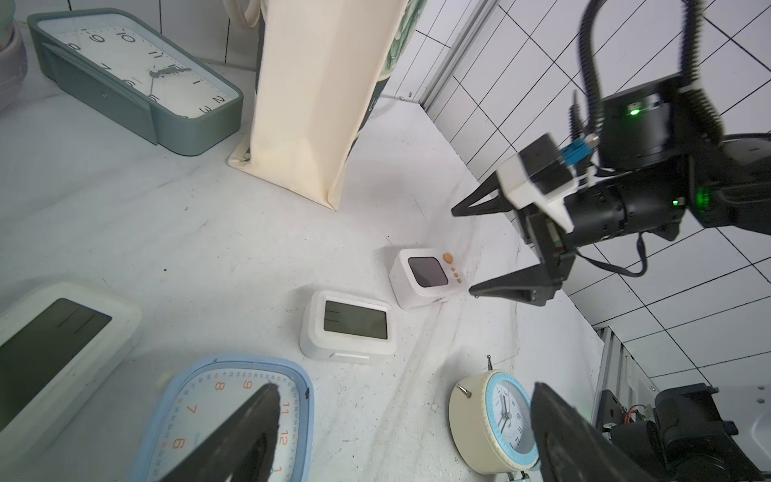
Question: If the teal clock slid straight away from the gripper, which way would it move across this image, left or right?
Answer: Left

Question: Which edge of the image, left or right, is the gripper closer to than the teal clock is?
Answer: Right

